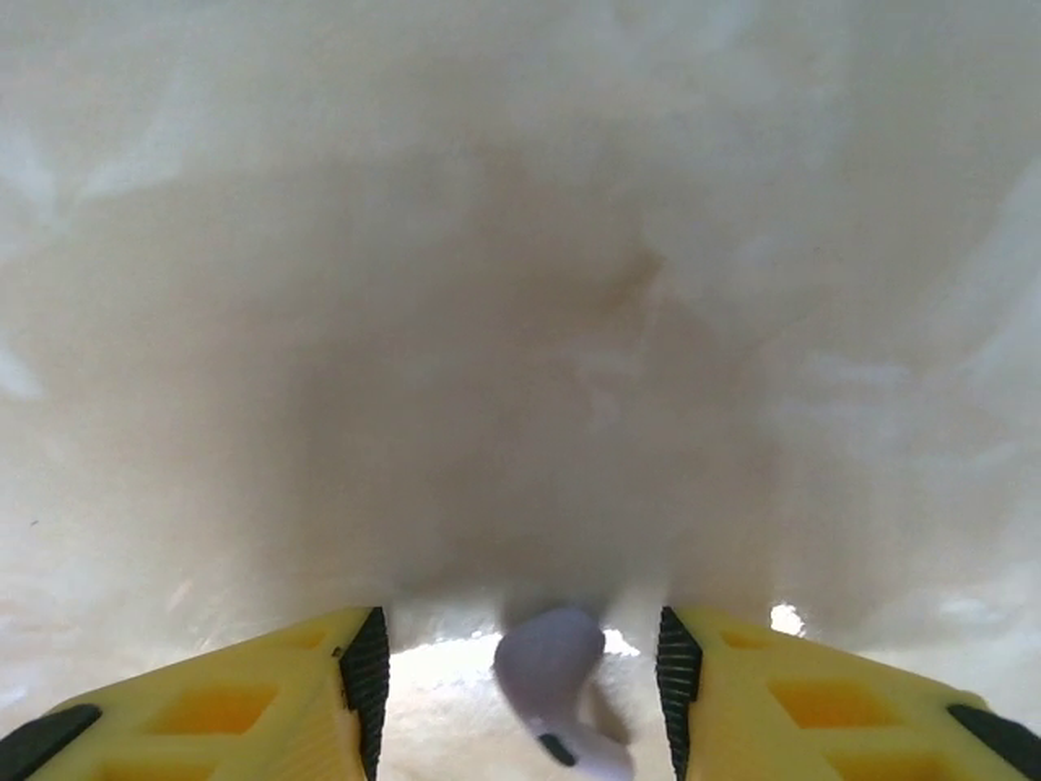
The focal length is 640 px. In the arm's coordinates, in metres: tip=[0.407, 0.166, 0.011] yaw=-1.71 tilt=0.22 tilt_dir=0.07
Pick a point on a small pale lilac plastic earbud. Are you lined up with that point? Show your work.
Small pale lilac plastic earbud: at (547, 658)
Spot straight below the gripper: (525, 638)
Offset right in the picture ≈ 0.003 m
Offset up in the picture ≈ -0.003 m
Picture right, in the arm's axes = (cos(yaw), sin(yaw)) = (cos(-1.71), sin(-1.71)) = (-0.139, -0.990)
Picture up, in the arm's axes = (-sin(yaw), cos(yaw)) = (0.990, -0.139)
Move = offset right × picture right + offset up × picture up = 0.003 × (-0.139, -0.990) + (-0.003) × (0.990, -0.139) = (-0.003, -0.003) m
Target = tip + move = (0.407, 0.166) + (-0.003, -0.003) = (0.404, 0.163) m
Distance to move = √((-0.003)² + (-0.003)²) = 0.004 m
Lined up (within 0.02 m)? 0.004 < 0.02, so yes
